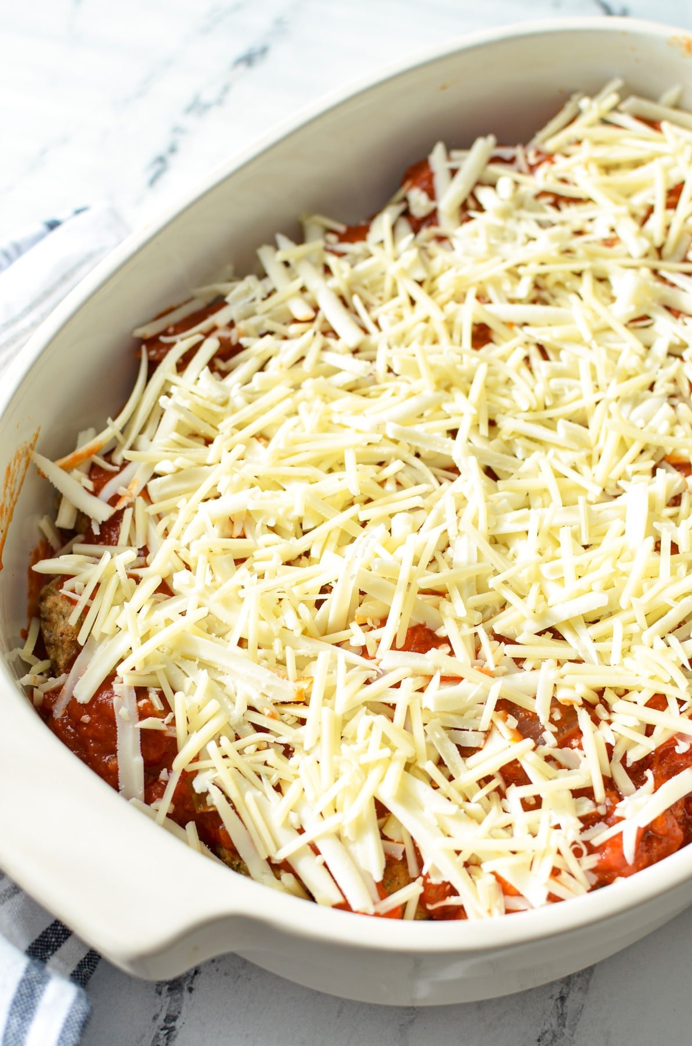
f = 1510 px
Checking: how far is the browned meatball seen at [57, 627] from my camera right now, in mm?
448 mm, roughly.
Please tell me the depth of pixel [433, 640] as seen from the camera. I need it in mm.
I'd estimate 444 mm.
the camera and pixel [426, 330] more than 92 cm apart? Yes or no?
no
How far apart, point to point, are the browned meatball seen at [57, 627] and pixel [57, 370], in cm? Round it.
About 8 cm apart.
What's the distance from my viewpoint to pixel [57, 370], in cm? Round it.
Close to 48 cm.
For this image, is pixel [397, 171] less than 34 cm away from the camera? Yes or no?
no
